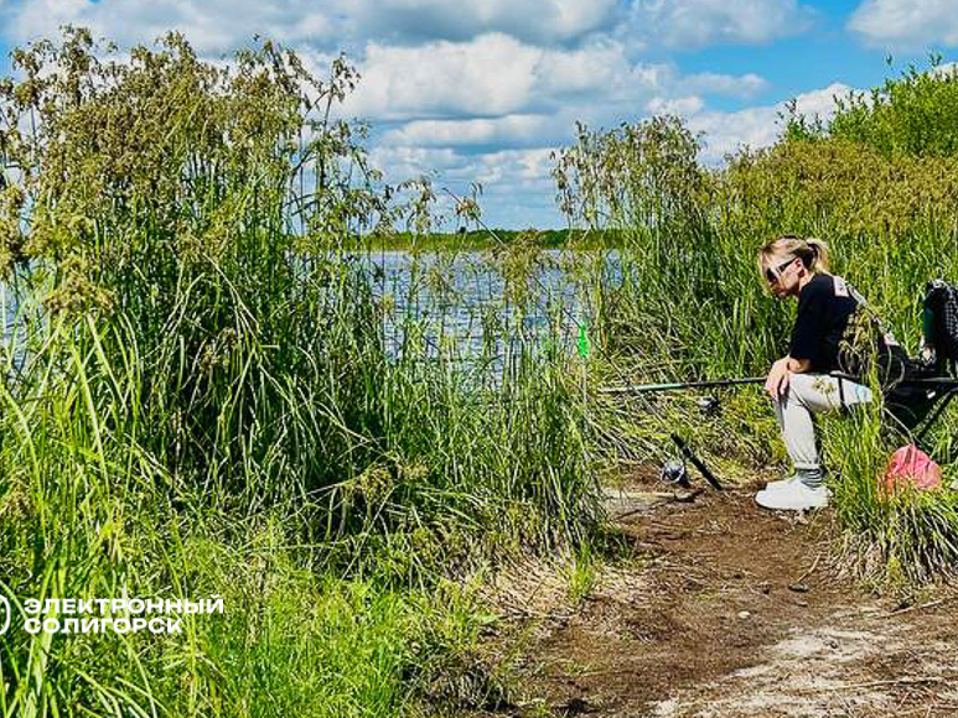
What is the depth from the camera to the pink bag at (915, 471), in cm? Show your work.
Edges: (882, 476), (941, 476)
Real span across the view ≈ 23.5 cm
Span in the image = 941 - 882 = 59 px
Focal length ≈ 1410 px
Distance = focal length × real span / span in the image = 1410 × 23.5 / 59 = 561.6 cm
